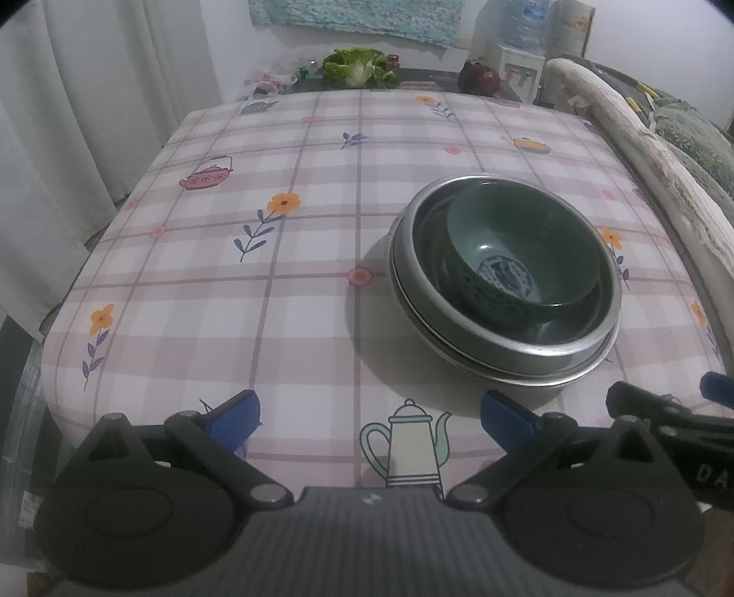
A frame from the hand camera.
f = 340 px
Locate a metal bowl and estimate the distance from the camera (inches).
<413, 271>, 8.3 inches
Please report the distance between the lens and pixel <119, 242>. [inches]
~12.7 inches.
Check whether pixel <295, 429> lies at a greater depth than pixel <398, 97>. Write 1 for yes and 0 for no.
0
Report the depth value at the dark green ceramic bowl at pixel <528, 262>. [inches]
~10.5 inches.
